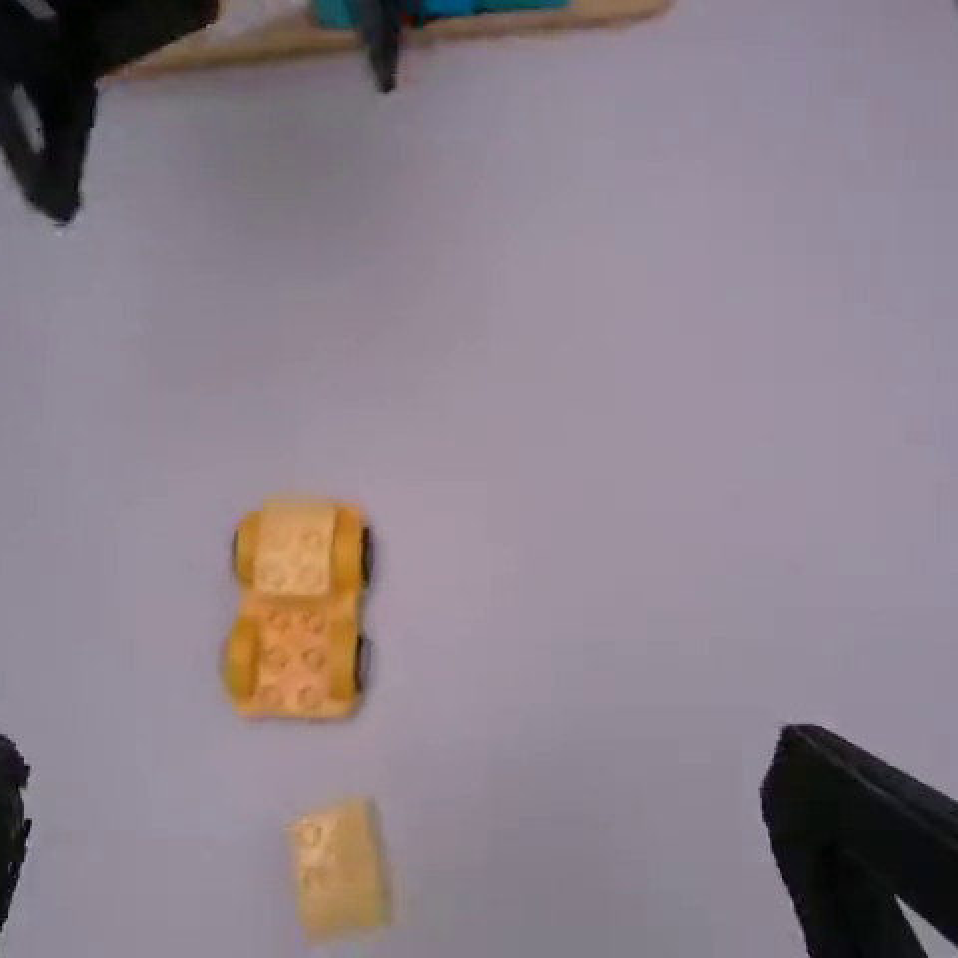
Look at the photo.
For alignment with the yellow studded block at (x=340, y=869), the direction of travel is left.
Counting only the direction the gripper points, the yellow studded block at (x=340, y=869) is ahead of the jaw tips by 14.4cm.
